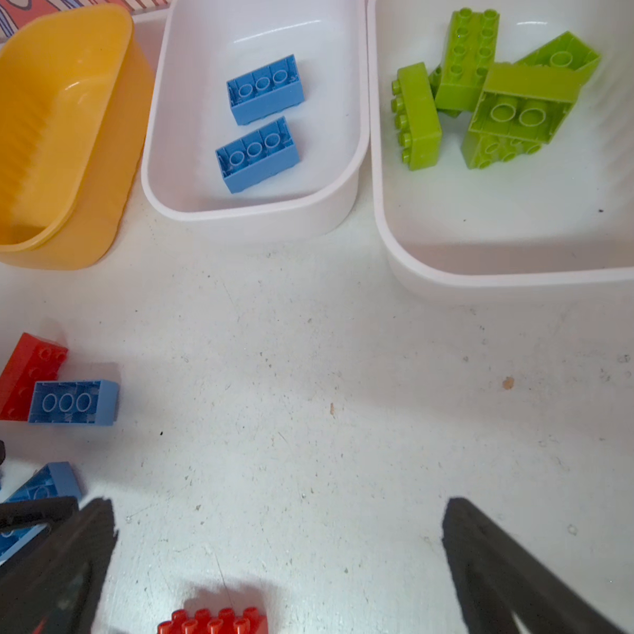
Are the gripper's fingertips right or left of the white container at (x=225, y=38) from this viewpoint? right
Across the image, toward the blue studded plastic brick at (x=264, y=91), which way does the red lego at (x=38, y=355) need to go? Left or right? right
Judging by the image, which way, down or up, should the red lego at (x=38, y=355) go to reach the white container at (x=225, y=38)? up
